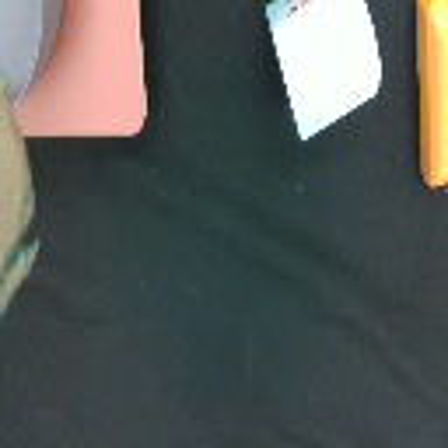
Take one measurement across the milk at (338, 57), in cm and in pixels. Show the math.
Actual size ≈ 5.1 cm
Edge pixels: (281, 72), (376, 48)
Apparent size = sqrt((376 - 281)^2 + (72 - 48)^2) = 98 px
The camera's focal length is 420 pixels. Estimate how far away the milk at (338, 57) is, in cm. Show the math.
Depth = focal length * actual size / apparent size = 420 * 5.1 / 98 = 21.9 cm
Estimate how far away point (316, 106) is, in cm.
24.3
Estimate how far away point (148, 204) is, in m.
0.325
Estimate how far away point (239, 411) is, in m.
0.388
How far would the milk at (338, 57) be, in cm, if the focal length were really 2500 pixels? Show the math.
Depth = focal length * actual size / apparent size = 2500 * 5.1 / 98 = 130.1 cm
